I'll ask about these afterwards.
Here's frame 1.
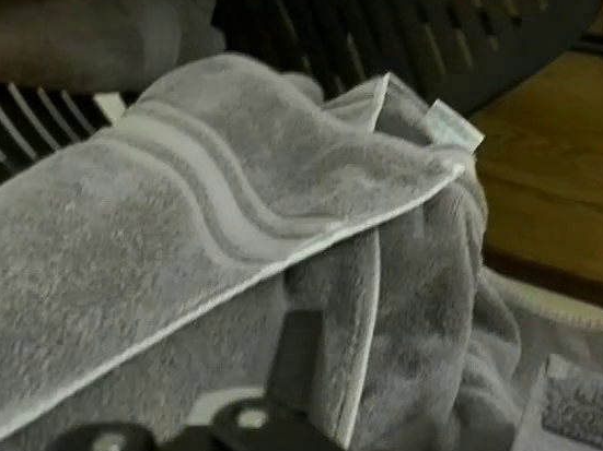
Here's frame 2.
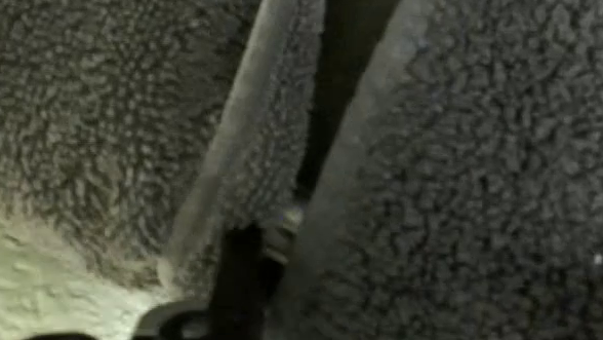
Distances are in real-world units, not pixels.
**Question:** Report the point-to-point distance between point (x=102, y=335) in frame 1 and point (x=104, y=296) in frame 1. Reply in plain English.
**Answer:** Close to 2 centimetres.

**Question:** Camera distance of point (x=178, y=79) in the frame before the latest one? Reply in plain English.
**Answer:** Estimated at 52 centimetres.

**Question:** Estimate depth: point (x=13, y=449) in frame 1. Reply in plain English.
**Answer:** The depth is 28 centimetres.

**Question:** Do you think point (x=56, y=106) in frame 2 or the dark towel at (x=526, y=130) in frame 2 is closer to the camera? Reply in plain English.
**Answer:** I'd say the dark towel at (x=526, y=130) in frame 2.

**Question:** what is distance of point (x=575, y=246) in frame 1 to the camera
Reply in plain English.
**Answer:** Its depth is about 126 centimetres.

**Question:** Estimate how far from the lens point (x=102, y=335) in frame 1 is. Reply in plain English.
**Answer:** Somewhere near 32 centimetres.

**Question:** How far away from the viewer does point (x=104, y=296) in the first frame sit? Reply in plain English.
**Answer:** Maybe 33 centimetres.

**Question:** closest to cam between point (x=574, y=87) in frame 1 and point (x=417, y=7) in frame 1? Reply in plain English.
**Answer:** Pretty sure it's point (x=417, y=7) in frame 1.

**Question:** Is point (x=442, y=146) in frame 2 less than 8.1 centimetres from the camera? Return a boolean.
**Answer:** False

